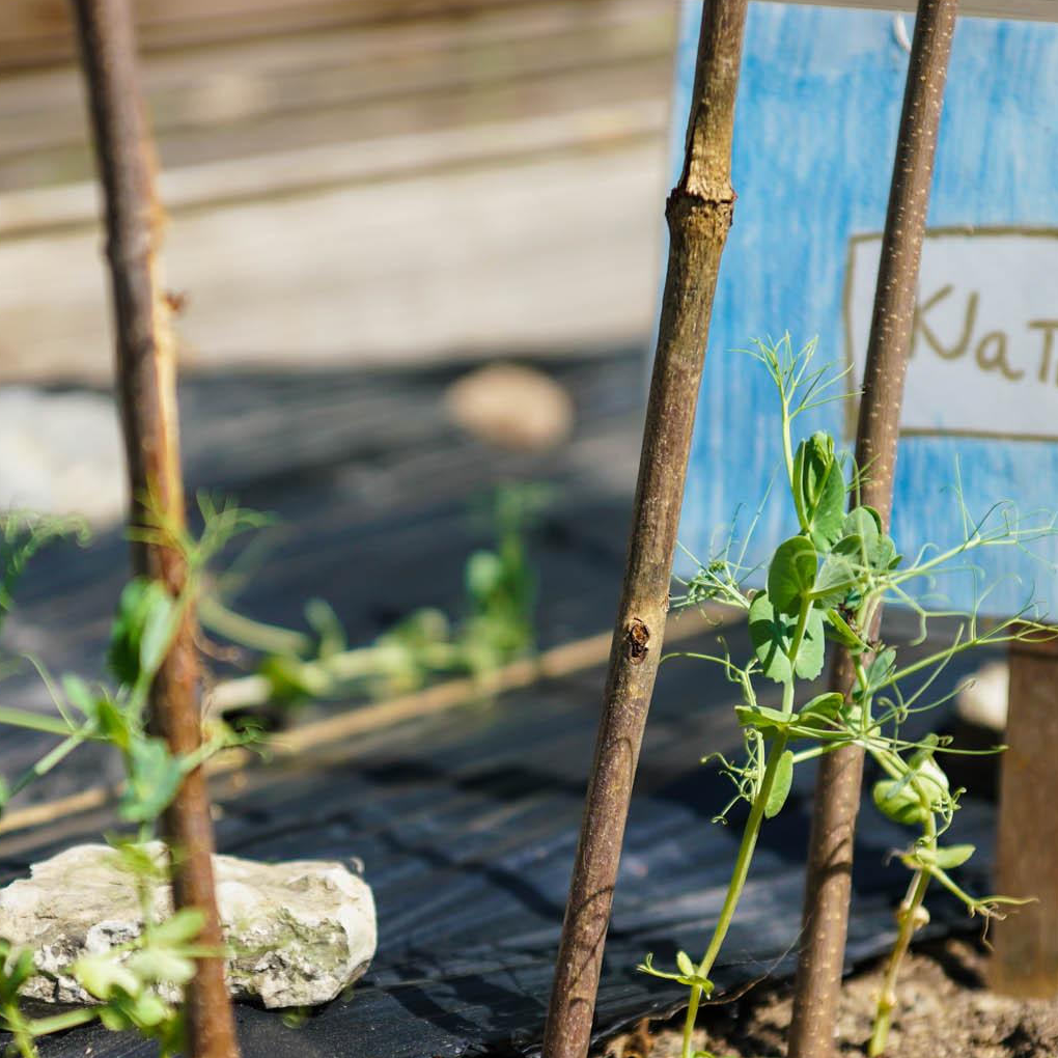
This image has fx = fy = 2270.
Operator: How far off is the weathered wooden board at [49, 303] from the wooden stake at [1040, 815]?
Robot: 2.6 ft
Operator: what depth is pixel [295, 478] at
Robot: 4.5 ft
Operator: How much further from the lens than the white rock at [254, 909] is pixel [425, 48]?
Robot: 3.3 ft
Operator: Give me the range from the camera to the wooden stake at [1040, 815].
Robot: 2.7 ft
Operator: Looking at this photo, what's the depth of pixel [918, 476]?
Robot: 2.7 ft
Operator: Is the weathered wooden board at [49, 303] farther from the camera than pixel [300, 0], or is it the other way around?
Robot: pixel [300, 0]
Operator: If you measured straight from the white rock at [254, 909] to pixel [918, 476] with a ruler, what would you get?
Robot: 0.9 ft
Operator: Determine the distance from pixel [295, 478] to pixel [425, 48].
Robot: 1.7 ft
